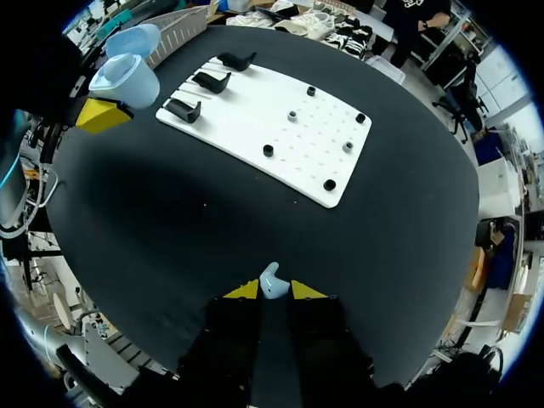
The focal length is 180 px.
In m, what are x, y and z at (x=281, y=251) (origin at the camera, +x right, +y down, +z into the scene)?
(0.007, 0.043, 0.202)

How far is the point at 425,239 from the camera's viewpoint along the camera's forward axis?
0.211 m

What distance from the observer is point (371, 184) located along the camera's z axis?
0.215 metres

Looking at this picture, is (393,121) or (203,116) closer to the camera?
(203,116)

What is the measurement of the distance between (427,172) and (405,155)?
5.7 centimetres

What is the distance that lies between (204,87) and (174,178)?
0.493 ft

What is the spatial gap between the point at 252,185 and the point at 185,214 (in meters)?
0.090

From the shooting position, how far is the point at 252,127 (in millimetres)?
207

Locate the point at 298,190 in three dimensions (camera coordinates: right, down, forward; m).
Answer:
(0.027, -0.026, 0.206)

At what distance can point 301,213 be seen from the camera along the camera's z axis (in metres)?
0.207

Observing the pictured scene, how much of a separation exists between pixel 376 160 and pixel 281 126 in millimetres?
141

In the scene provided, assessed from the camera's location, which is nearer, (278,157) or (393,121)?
(278,157)

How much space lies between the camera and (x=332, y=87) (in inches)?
9.08

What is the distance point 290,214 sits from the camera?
0.676ft

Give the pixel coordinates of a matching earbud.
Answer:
[270, 279]

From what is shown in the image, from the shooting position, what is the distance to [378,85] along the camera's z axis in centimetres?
24.1

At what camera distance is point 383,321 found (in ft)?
0.646
